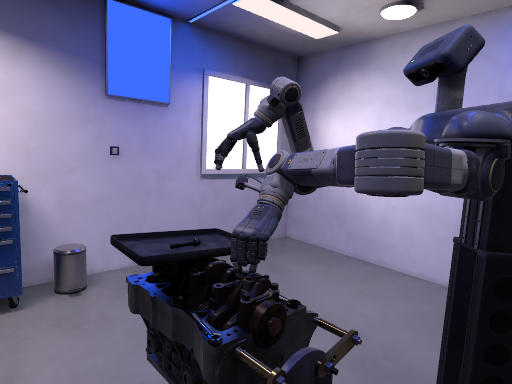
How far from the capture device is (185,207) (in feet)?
12.32

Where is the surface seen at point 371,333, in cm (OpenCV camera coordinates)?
(83.0, 101.6, 235.0)

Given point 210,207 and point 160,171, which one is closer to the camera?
point 160,171

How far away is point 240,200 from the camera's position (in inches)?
168.33

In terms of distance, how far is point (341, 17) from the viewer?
3.22 metres

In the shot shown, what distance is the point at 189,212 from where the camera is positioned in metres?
3.80

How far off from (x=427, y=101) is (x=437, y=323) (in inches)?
84.07

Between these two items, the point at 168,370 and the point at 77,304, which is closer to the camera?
the point at 168,370

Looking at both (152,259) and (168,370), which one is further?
(168,370)

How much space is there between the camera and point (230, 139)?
2.864 feet

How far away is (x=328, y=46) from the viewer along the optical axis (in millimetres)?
4102

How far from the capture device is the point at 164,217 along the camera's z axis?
359.9cm

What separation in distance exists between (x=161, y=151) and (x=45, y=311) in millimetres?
1775

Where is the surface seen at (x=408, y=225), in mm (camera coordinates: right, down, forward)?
(1655, 364, 3551)

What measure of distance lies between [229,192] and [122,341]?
2307mm

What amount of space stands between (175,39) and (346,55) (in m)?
2.05

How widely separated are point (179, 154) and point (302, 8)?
6.269 feet

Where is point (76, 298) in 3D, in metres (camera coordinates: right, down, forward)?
(-1.458, 0.865, 2.658)

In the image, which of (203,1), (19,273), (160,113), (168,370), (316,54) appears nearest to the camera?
(168,370)

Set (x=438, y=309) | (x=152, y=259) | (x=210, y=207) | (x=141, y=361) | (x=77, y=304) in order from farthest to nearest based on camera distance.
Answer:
(x=210, y=207) → (x=438, y=309) → (x=77, y=304) → (x=141, y=361) → (x=152, y=259)

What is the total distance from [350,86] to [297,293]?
257.0 centimetres

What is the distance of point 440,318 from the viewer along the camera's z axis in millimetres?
2622

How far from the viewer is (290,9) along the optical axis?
3.01 metres
